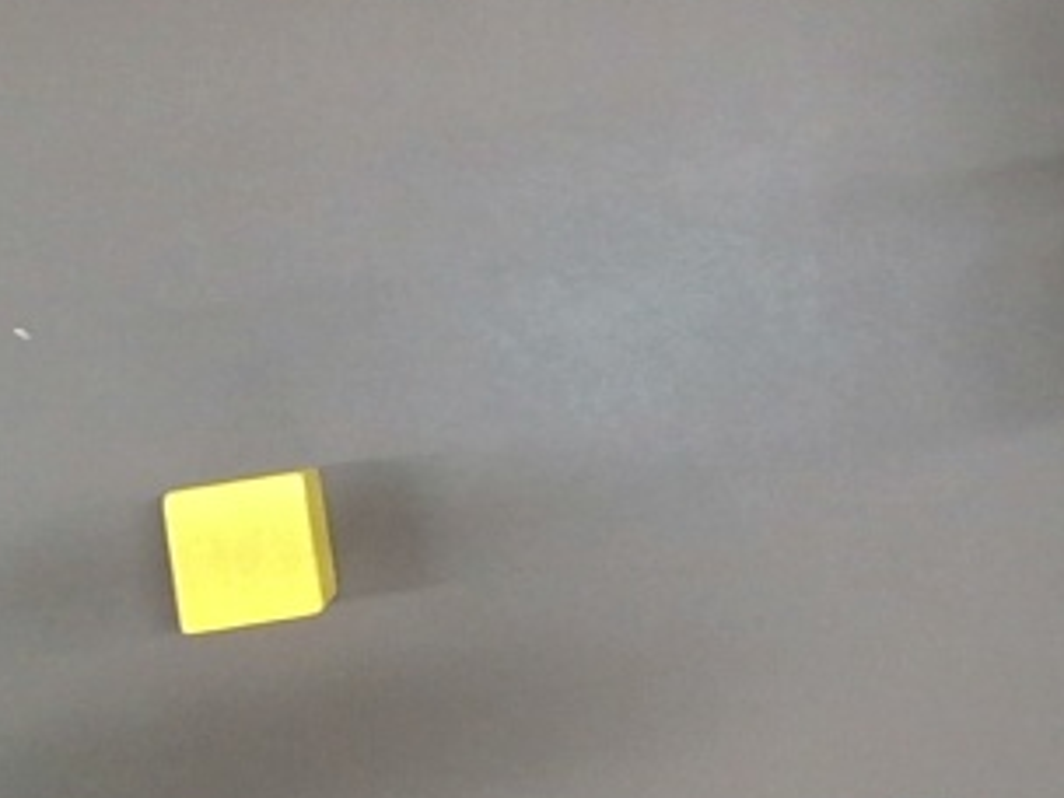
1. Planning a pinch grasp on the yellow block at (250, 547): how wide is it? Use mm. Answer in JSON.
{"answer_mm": 53}
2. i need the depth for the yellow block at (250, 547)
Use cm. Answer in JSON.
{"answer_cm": 46.8}
